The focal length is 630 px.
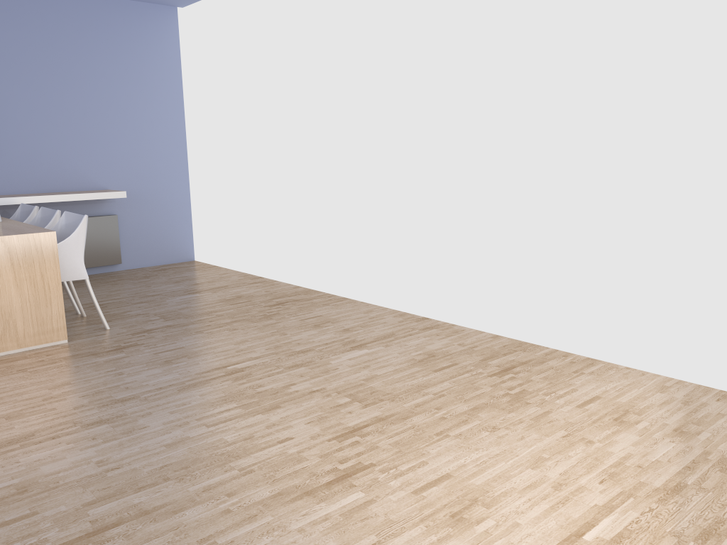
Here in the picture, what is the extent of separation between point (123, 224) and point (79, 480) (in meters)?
4.62

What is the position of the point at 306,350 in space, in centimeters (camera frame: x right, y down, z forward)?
(-34, 47, 379)

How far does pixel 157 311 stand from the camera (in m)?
4.81

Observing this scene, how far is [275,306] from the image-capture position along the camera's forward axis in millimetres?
4880

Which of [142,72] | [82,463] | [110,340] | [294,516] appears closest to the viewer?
[294,516]

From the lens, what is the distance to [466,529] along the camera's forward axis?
1966mm

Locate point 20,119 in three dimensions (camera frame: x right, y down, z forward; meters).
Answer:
(-3.14, -1.40, 5.77)

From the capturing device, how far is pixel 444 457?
2435 mm

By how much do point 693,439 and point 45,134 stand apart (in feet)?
19.1

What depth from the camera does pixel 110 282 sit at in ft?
19.5

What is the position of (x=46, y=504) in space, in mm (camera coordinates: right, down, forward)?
(-1083, 795, 2152)

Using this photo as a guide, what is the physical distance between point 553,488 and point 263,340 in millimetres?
2255

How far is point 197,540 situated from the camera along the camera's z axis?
6.35ft

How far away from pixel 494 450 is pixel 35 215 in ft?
13.9

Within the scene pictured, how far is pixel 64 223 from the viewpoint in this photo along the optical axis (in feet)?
14.7

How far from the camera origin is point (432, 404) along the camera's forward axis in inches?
116

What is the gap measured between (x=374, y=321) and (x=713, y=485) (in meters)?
2.53

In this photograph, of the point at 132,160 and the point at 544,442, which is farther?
the point at 132,160

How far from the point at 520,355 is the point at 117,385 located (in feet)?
7.25

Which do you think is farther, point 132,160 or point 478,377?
point 132,160

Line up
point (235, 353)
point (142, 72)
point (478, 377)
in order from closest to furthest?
point (478, 377)
point (235, 353)
point (142, 72)

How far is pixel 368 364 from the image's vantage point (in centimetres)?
352

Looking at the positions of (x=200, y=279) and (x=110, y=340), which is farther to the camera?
(x=200, y=279)
